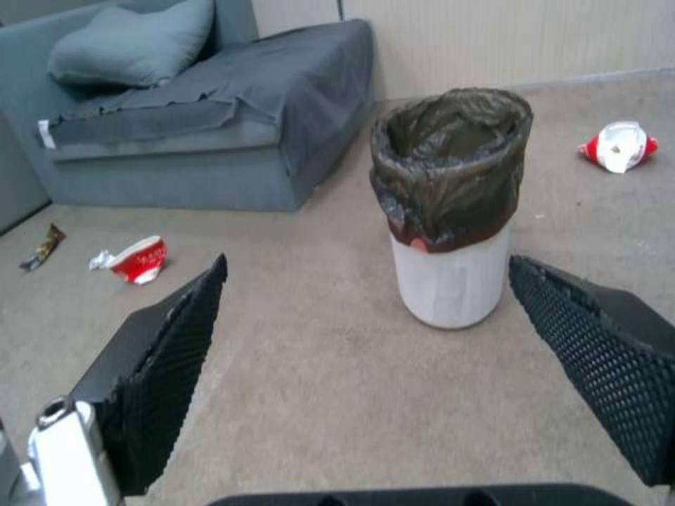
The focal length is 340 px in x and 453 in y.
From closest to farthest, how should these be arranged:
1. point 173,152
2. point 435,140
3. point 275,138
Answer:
1. point 435,140
2. point 275,138
3. point 173,152

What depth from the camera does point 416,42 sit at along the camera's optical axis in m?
1.512

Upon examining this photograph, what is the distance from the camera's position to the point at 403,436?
0.540 m

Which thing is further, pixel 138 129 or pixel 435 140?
pixel 138 129

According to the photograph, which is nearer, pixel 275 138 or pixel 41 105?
pixel 275 138

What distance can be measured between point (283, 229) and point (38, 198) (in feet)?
4.985

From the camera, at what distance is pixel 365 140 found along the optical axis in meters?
1.409

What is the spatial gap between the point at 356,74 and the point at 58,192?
1.512 m

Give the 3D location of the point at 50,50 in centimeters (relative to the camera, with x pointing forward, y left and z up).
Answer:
(157.1, 130.8, 72.1)

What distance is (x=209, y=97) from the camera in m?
0.994

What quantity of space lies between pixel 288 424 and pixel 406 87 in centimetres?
137.4

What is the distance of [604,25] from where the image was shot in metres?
1.244

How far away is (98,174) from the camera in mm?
1453

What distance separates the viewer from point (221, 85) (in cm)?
105.1

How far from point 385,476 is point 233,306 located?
0.485m

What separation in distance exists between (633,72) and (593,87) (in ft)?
0.512

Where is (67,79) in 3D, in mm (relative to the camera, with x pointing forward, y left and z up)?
(1576, 1239, 624)

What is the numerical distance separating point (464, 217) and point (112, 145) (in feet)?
4.339

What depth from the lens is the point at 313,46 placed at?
1.219 meters

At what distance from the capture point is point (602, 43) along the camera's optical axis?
1.268 m

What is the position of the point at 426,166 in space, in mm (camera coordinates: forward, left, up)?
(496, -129, 100)

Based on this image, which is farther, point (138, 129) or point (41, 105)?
point (41, 105)

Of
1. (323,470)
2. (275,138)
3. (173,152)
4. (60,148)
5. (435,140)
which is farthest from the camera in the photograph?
(60,148)
